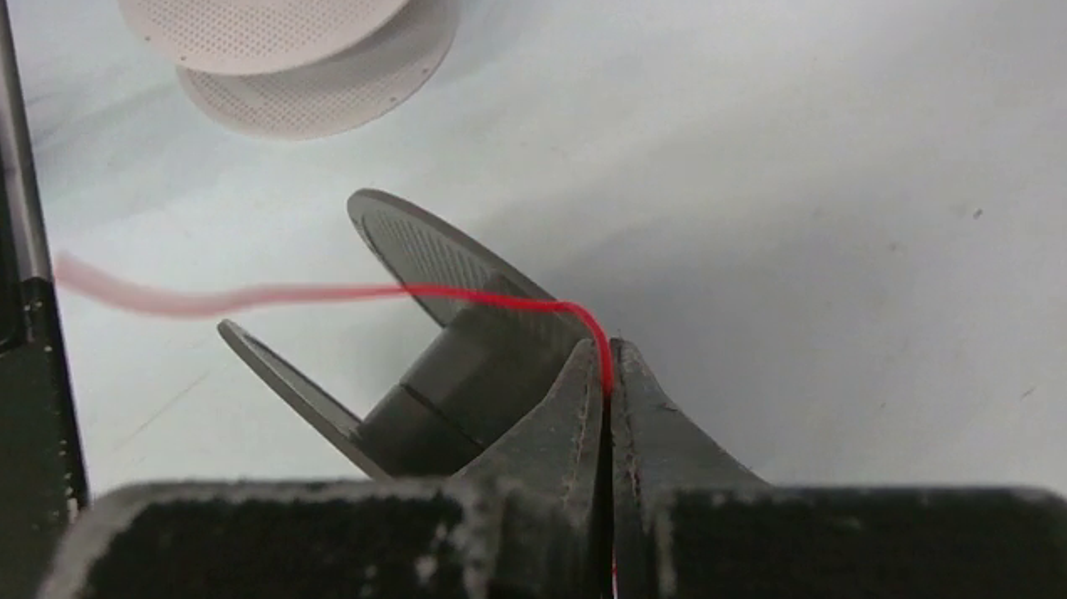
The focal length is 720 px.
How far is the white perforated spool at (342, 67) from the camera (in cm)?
48.0
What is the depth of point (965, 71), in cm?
47.7
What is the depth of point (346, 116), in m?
0.47
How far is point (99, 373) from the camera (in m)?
0.40
